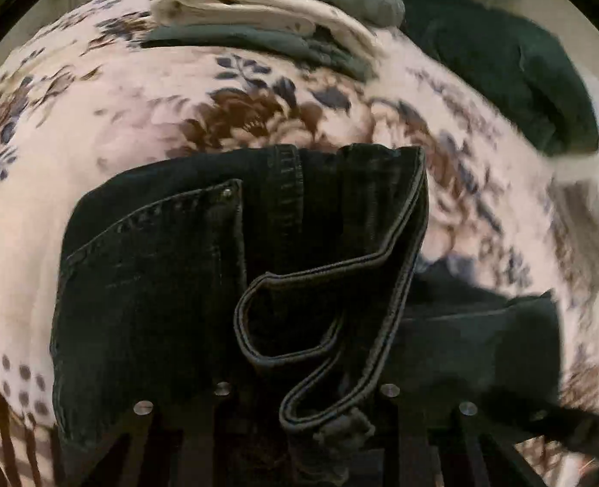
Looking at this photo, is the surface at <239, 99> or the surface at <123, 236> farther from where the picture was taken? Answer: the surface at <239, 99>
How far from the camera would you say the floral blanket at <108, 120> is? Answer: 171mm
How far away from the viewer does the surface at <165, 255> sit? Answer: 124mm
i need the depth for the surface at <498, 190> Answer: 301mm
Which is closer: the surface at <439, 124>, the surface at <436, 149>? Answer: the surface at <436, 149>
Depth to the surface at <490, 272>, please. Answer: 223mm
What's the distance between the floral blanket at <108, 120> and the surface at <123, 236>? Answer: 139mm
